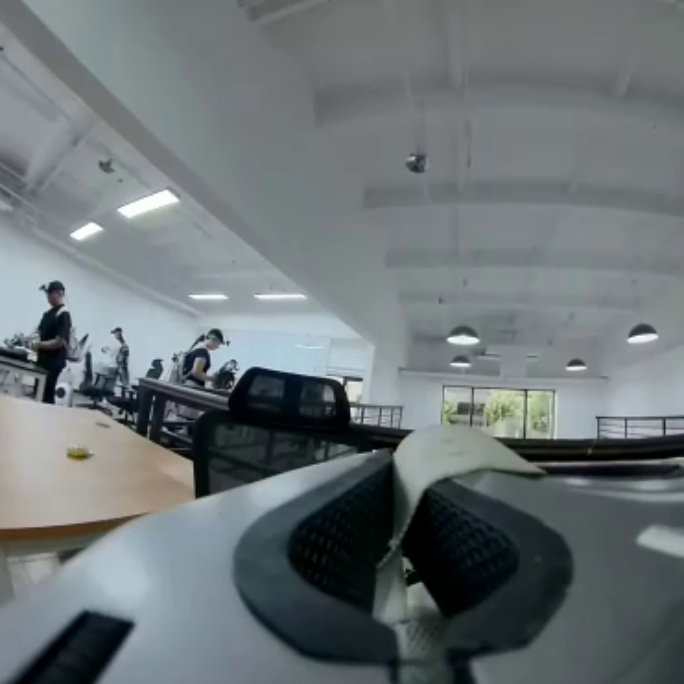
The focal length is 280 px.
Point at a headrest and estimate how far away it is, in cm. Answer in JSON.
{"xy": [266, 395], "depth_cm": 78.2}
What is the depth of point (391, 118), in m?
2.366
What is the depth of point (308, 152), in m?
2.381
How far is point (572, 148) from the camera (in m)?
2.393
